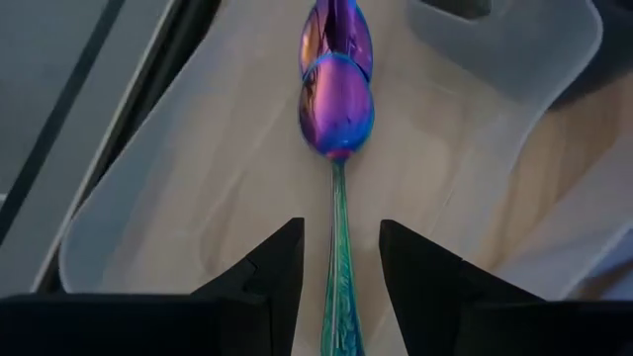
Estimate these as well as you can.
**Question:** Would the gripper still be short of the iridescent purple spoon near [334, 100] after advancing 1.9 inches in the direction it points? Write 1 for yes and 0 for no.
**Answer:** 1

**Question:** my fingertips and the teal handle, less than 4.3 inches apart? Write 1 for yes and 0 for no.
**Answer:** 1

**Question:** does the gripper's pointing line pass within 0.9 inches of the iridescent purple spoon near [334, 100]
Write 1 for yes and 0 for no.
**Answer:** 0

